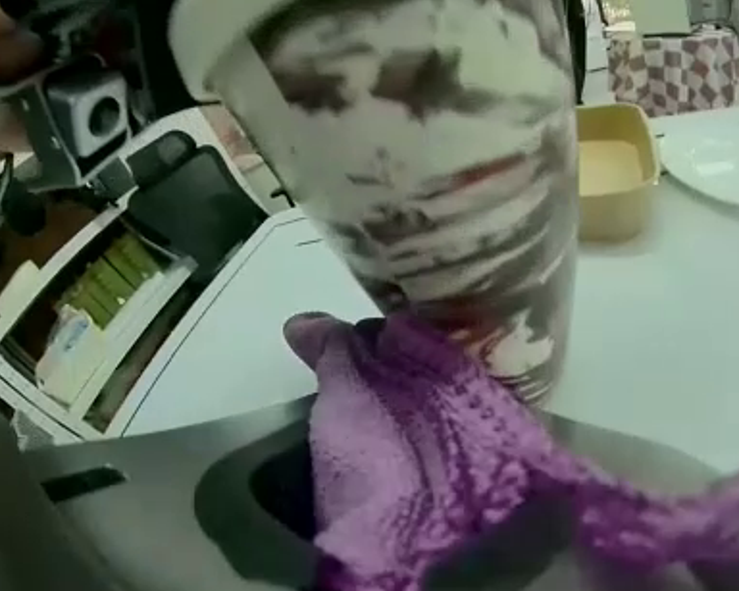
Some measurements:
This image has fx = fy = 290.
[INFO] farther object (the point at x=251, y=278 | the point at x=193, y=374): The point at x=251, y=278
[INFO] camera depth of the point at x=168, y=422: 284 millimetres
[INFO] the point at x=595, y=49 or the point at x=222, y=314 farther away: The point at x=595, y=49
